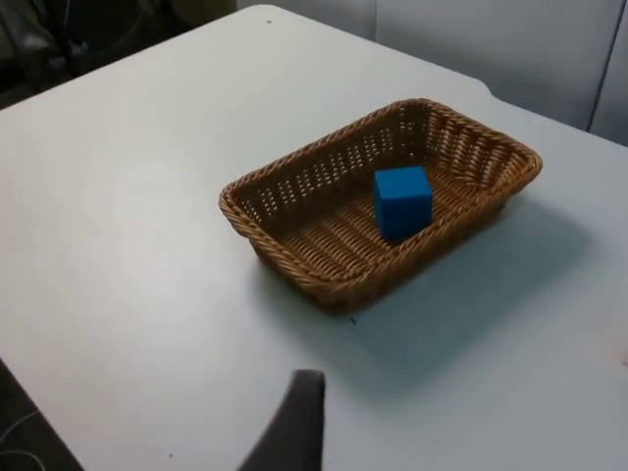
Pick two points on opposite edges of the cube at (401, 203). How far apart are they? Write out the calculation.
True span ≈ 5.8 cm
Endpoints: (374, 207), (431, 200)
Apparent span = √((431 - 374)² + (207 - 200)²) = 57 px
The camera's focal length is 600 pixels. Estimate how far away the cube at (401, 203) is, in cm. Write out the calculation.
Distance from the camera = focal length · true span / apparent span = 600 · 5.8 / 57 = 61.1 cm
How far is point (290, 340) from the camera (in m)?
0.530
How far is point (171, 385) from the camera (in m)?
0.505
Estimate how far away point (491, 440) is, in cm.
45.2
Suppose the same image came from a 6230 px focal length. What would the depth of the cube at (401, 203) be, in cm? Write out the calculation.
Distance from the camera = focal length · true span / apparent span = 6230 · 5.8 / 57 = 633.9 cm
